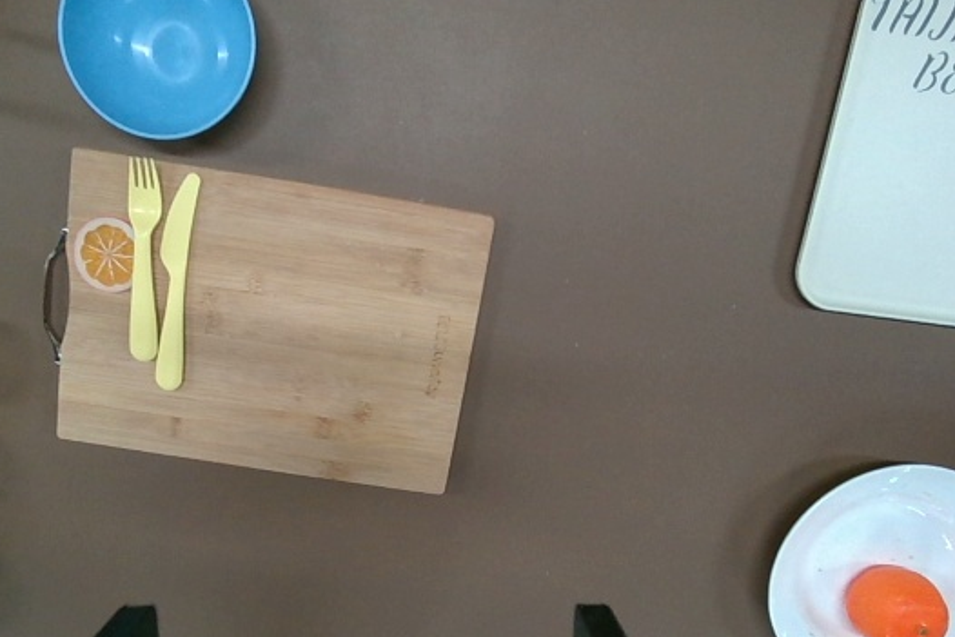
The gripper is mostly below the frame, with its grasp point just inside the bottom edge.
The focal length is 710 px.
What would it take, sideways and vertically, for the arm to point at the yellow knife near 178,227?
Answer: Left 17.2 centimetres and up 12.7 centimetres.
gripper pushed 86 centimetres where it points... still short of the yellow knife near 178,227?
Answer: No.
